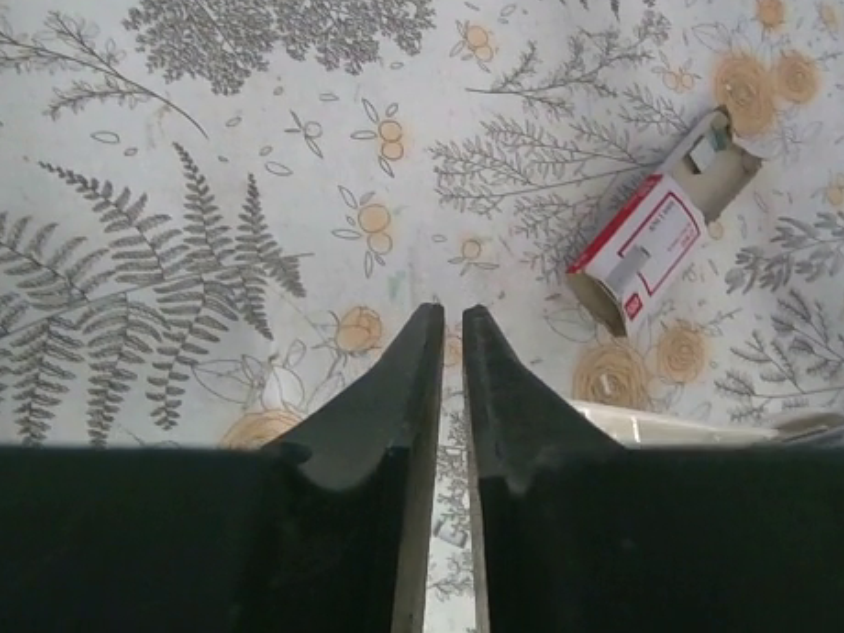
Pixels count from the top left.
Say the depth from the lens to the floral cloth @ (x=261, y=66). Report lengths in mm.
272
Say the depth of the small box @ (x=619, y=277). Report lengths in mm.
299
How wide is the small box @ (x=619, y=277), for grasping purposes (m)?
0.04
